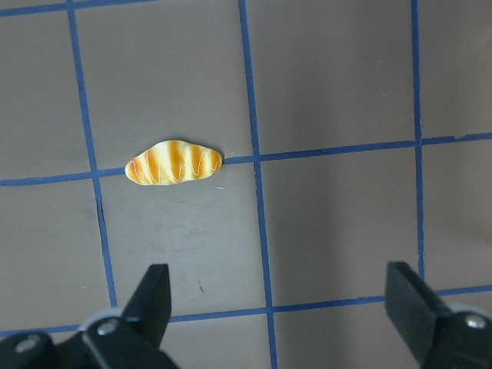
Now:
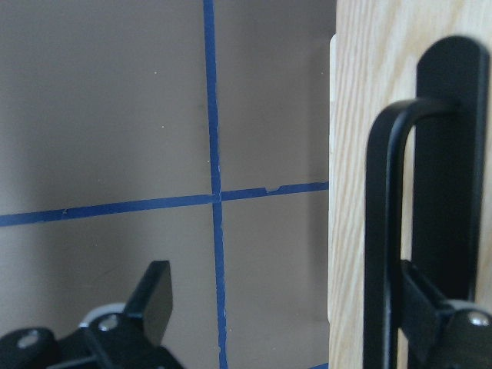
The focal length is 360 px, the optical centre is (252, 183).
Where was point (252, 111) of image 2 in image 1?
[444, 81]
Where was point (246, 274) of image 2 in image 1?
[439, 200]
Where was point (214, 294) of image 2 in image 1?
[415, 213]
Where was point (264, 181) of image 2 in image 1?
[453, 131]
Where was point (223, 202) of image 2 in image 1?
[423, 146]
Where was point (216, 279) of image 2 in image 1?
[417, 202]
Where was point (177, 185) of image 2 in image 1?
[391, 134]
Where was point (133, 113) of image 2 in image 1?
[366, 87]
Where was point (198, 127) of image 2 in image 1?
[406, 94]
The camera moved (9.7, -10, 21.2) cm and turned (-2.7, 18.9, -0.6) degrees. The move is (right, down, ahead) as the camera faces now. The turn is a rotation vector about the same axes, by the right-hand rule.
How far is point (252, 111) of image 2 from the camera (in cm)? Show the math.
In image 1: (444, 81)
Lens distortion: small
Corrected for the turn = (444, 81) rotated by (2.7, -18.9, 0.6) degrees = (313, 76)
Disparity in x = 313 - 252 = 61 px
Pixels from centre = 313 - 252 = 61 px
Depth = (focal length · move right - pixels from centre · move ahead) / disparity = (360 · 9.7 - 61 · 21.2) / 61 = (3492 - 1293.2) / 61 = 2198.8 / 61 = 36.0 cm
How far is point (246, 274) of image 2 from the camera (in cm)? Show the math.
In image 1: (439, 200)
Lens distortion: small
Corrected for the turn = (439, 200) rotated by (2.7, -18.9, 0.6) degrees = (306, 183)
Disparity in y = 183 - 274 = -91 px
Pixels from centre = 183 - 183 = 0 px
Depth = (focal length · move down - pixels from centre · move ahead) / disparity = (360 · (-10) - 0 · 21.2) / (-91) = (-3600 - 0) / (-91) = -3600 / (-91) = 39.6 cm
